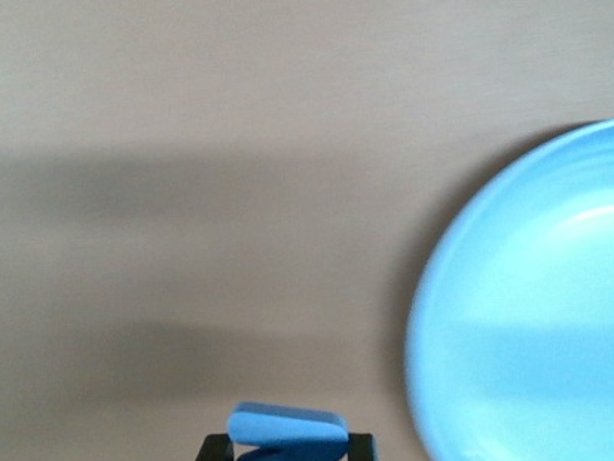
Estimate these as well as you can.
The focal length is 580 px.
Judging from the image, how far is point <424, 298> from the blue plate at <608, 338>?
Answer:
9.3 cm.
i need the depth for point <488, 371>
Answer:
25.7 cm.
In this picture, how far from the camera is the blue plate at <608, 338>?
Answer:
25.5 cm.
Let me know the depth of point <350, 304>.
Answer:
26.3 cm.
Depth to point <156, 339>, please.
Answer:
27.0 cm.
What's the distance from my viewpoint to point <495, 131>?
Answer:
24.8 cm.
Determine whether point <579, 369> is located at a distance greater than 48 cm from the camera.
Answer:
Nope.
